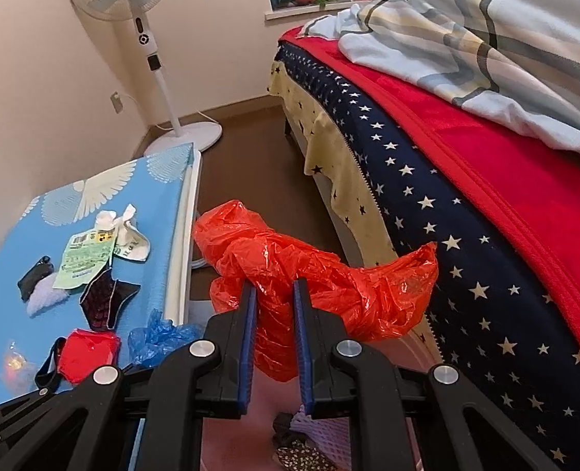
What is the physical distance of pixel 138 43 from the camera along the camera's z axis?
1198mm

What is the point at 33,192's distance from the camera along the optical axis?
601 mm

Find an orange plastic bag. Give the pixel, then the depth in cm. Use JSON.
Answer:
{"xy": [326, 282], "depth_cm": 13.3}

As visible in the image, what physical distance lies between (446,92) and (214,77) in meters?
1.392

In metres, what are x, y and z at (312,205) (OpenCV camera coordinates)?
(0.067, -0.090, 0.953)

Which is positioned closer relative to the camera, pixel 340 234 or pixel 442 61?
pixel 442 61

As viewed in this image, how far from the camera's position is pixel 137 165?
1.892 ft

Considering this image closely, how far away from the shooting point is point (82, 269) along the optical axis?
1.210 feet

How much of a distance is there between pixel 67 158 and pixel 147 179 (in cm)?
49.1

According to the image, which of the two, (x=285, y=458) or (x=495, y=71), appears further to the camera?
(x=285, y=458)

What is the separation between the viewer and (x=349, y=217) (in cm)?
46.7

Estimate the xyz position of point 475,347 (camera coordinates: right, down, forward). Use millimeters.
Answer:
(127, 78, 179)

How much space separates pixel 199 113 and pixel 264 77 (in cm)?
38.3

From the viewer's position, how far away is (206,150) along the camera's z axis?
4.326ft

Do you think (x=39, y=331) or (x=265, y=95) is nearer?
(x=39, y=331)

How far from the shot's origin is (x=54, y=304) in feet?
1.126

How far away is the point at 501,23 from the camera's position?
8.53 inches

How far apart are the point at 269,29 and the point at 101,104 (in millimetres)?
859
